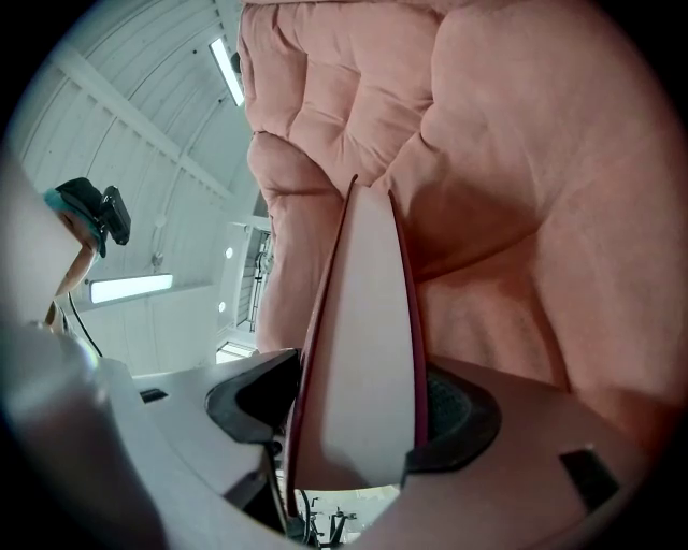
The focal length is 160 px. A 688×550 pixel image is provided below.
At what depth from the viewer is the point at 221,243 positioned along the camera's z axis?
2831 millimetres

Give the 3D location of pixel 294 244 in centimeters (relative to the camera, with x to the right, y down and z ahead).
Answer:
(-10.3, -5.9, 30.2)

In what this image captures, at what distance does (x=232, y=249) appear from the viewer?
9.928 feet

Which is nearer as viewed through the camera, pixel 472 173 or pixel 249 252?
pixel 472 173

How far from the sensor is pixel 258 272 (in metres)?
2.73

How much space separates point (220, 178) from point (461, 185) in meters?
3.84

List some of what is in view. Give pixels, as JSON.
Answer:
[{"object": "tufted back cushion", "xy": [323, 118]}]

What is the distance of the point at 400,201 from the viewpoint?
180mm

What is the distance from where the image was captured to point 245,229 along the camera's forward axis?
260.5 centimetres

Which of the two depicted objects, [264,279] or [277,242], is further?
[264,279]

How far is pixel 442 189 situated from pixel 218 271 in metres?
3.88

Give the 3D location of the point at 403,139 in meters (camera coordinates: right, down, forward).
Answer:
(0.080, -0.193, 0.185)

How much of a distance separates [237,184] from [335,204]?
3.79 m

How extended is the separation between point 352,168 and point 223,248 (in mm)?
3659

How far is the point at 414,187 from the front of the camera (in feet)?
0.53

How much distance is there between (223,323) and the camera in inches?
125.53

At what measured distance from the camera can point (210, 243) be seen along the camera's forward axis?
2628mm
